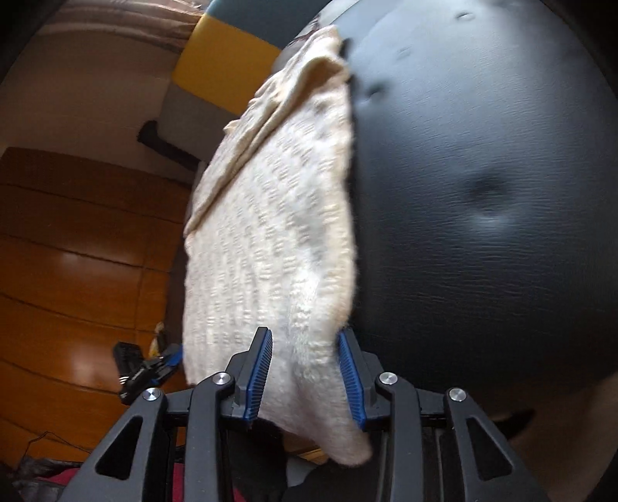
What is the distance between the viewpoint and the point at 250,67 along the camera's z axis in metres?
0.745

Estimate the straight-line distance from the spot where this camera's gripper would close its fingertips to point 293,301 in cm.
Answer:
2.5

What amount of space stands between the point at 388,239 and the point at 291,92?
8.20 inches

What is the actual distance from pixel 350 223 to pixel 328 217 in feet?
0.045

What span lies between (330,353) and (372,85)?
0.663 ft

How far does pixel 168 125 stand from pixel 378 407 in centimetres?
140.0

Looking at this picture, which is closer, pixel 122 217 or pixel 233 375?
pixel 233 375

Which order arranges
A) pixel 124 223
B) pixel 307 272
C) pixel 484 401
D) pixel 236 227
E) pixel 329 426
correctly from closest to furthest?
pixel 484 401 < pixel 329 426 < pixel 307 272 < pixel 236 227 < pixel 124 223

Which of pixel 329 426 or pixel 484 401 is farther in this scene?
pixel 329 426

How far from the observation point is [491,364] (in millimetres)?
66

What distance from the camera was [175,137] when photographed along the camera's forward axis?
102.2 cm

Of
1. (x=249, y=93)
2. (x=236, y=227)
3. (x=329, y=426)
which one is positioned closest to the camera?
(x=329, y=426)

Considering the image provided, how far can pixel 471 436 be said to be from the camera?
0.045 m

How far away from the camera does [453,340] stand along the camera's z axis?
83 millimetres

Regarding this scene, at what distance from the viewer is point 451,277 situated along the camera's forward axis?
9.0cm

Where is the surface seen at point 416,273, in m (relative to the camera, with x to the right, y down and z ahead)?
(0.054, 0.004, 0.105)

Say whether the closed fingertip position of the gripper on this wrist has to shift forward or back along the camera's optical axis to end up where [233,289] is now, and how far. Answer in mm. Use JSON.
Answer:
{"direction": "forward", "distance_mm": 104}

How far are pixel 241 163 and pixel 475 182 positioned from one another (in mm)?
307

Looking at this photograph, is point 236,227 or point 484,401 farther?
point 236,227

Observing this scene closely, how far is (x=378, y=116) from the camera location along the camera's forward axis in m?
0.141

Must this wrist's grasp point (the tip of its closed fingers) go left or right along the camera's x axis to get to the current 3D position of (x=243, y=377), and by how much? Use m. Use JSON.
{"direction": "left", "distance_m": 0.022}

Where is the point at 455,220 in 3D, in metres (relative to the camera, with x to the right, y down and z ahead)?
(0.069, -0.021, 0.091)

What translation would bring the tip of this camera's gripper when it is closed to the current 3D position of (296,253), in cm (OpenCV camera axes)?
(-0.6, -4.5, 3.6)

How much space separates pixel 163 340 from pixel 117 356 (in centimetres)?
61.2

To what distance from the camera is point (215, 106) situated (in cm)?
89.8

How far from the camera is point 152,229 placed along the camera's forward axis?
1291 mm

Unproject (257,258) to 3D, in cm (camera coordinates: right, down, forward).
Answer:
(-4.0, -0.7, 20.7)
